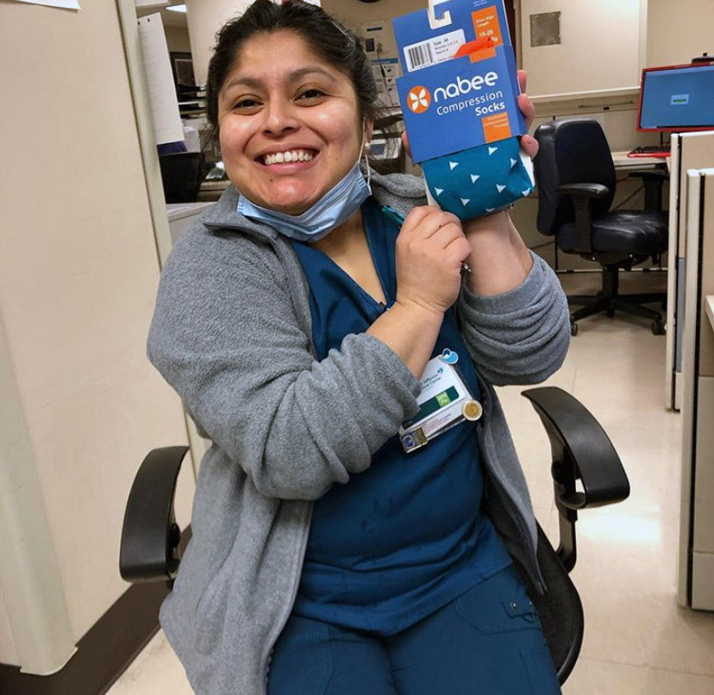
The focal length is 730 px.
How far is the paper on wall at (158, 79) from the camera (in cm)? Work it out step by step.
Edges: (149, 14), (171, 143)
Physical span ≈ 31.8 cm
Span in the image = √((171 − 149)² + (143 − 14)²) = 131 px
Distance = focal length × physical span / span in the image = 730 × 31.8 / 131 = 177.2 cm
